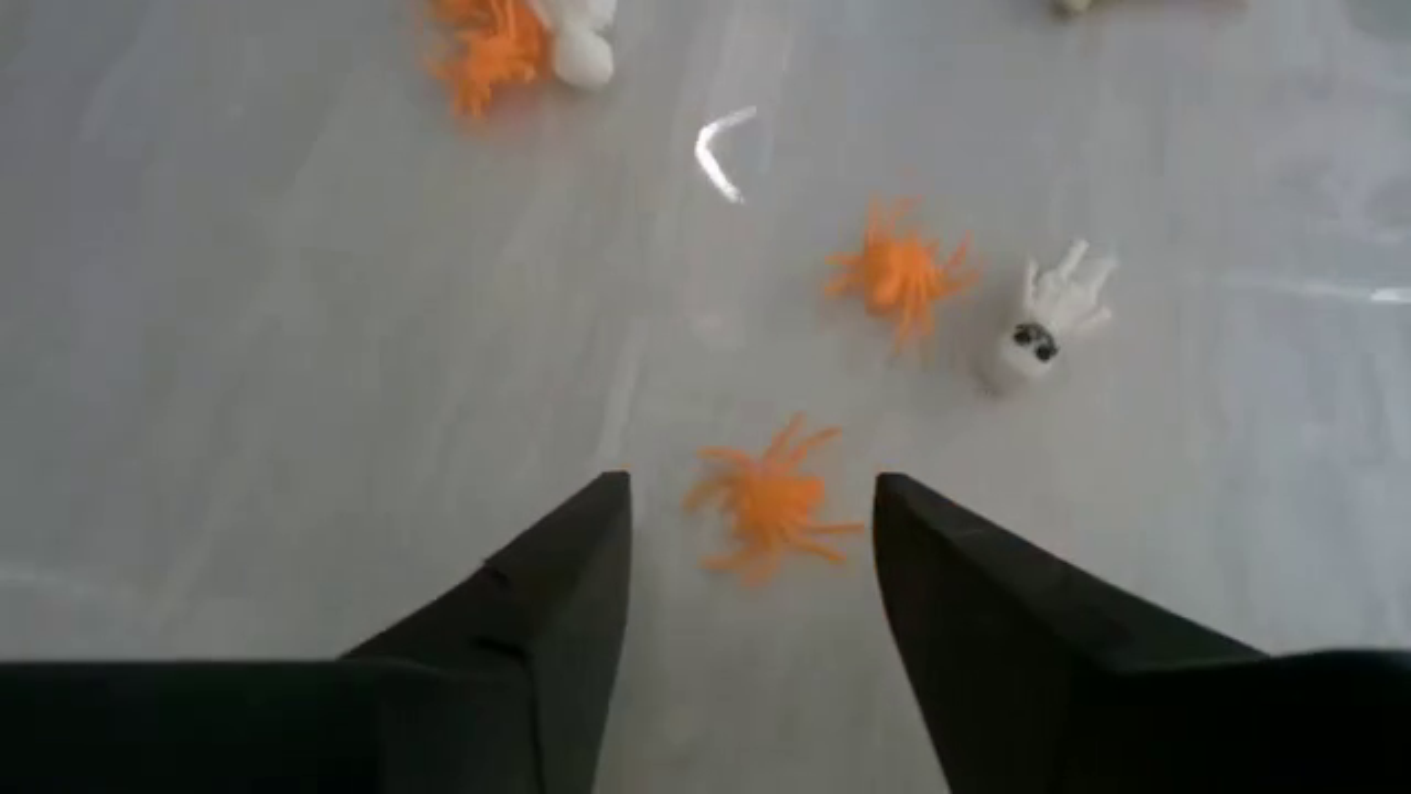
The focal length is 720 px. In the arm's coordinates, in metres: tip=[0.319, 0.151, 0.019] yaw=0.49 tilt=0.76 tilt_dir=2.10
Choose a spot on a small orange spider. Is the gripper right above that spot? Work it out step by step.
Small orange spider: at (497, 58)
Where the gripper would land: (762, 544)
Error right in the picture ≈ -0.058 m
Error up in the picture ≈ 0.107 m
Picture right, in the arm's axes = (cos(yaw), sin(yaw)) = (cos(0.49), sin(0.49)) = (0.882, 0.471)
Picture up, in the arm's axes = (-sin(yaw), cos(yaw)) = (-0.471, 0.882)
Move = error right × picture right + error up × picture up = -0.058 × (0.882, 0.471) + 0.107 × (-0.471, 0.882) = (-0.102, 0.067) m
New position = tip + move = (0.319, 0.151) + (-0.102, 0.067) = (0.217, 0.218) m
Length of the move = √((-0.102)² + 0.067²) = 0.122 m
Lined up (within 0.02 m)? 0.122 ≥ 0.02, so no
